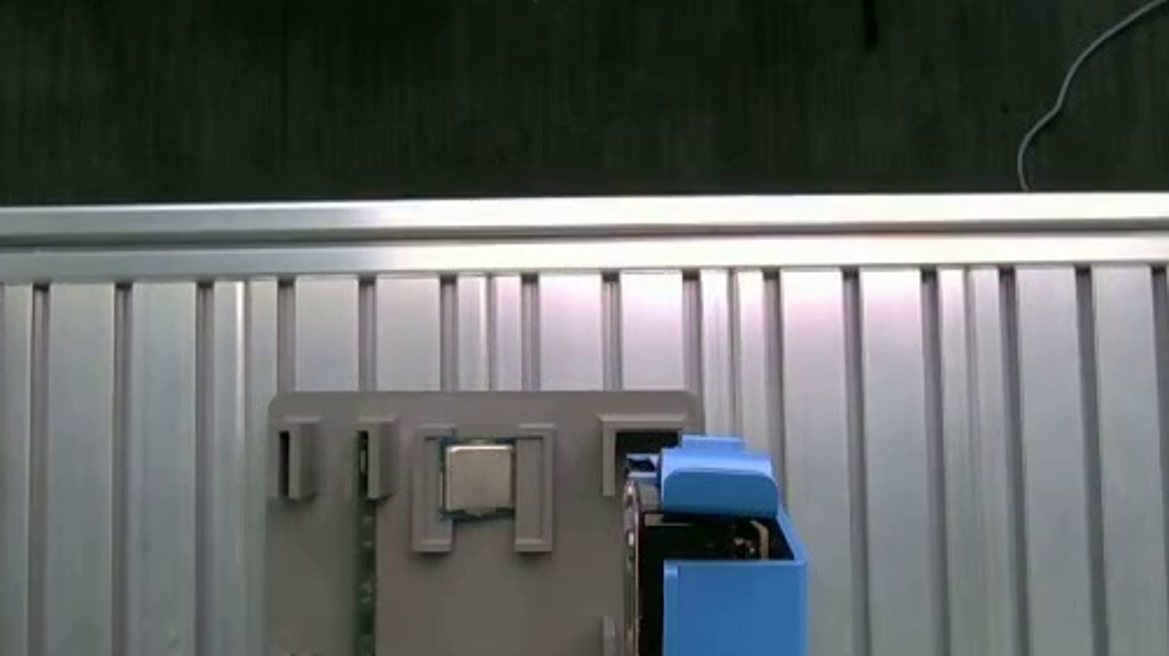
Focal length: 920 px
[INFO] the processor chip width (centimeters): 3.2
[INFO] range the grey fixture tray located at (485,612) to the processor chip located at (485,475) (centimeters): 6.6
